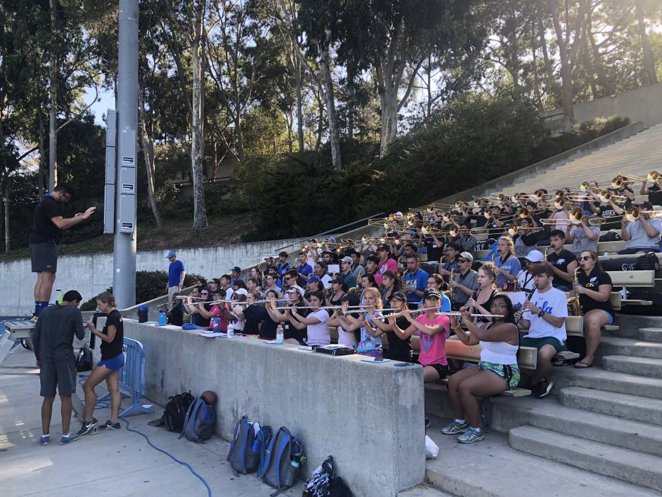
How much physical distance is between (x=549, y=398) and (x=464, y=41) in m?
20.3

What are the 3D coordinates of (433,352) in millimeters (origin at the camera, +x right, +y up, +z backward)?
(1048, -1062, -5688)

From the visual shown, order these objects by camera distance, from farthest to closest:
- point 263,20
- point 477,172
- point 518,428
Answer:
point 263,20 → point 477,172 → point 518,428

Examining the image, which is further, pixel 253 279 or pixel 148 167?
pixel 148 167

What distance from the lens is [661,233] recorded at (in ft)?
25.1

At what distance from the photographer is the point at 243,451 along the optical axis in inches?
215

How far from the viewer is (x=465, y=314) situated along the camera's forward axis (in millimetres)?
5238

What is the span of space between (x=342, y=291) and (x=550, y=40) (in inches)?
1574

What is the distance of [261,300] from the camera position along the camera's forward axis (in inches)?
335

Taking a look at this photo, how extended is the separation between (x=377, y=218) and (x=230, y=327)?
1148 cm

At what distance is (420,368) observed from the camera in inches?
174

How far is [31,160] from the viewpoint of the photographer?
38312mm

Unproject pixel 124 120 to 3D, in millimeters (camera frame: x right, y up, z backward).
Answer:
(-3420, 2125, -9203)

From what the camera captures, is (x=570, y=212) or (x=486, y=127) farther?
(x=486, y=127)

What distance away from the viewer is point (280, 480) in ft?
16.4

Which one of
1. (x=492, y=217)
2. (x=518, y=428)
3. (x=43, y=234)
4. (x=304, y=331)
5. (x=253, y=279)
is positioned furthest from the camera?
(x=492, y=217)

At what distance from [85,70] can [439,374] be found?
3343 cm

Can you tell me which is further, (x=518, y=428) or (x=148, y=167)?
(x=148, y=167)

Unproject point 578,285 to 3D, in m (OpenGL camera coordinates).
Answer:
(2.75, -0.41, -6.18)

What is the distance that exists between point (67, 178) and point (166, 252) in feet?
57.7

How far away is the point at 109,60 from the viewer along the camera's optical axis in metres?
29.8

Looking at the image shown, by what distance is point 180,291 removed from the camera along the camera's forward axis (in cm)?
1362

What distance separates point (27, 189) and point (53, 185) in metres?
9.55
